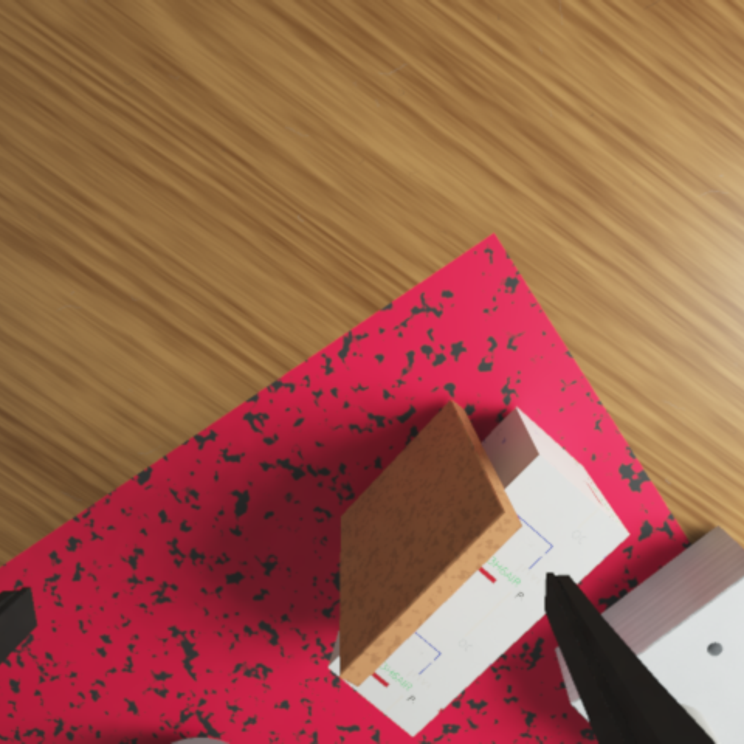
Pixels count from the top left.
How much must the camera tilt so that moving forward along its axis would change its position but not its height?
77°
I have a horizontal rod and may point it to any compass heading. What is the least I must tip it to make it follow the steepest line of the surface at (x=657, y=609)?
90°
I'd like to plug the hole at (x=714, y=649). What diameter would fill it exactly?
6mm
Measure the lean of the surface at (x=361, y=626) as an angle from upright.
13°
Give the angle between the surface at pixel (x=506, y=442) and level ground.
90°
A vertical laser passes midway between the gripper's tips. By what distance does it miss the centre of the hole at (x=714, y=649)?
148mm
